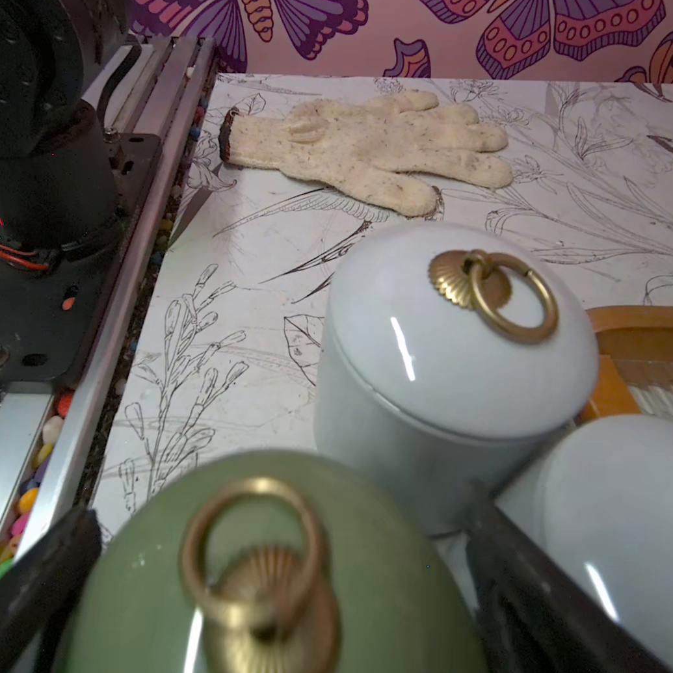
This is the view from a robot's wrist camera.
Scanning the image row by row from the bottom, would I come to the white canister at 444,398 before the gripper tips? No.
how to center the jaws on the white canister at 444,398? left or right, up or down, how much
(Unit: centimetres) Translate 3.9 centimetres to the right and 1.8 centimetres up.
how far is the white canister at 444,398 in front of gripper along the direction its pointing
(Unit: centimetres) Around 2.0 centimetres to go.
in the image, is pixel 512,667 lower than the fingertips Yes.
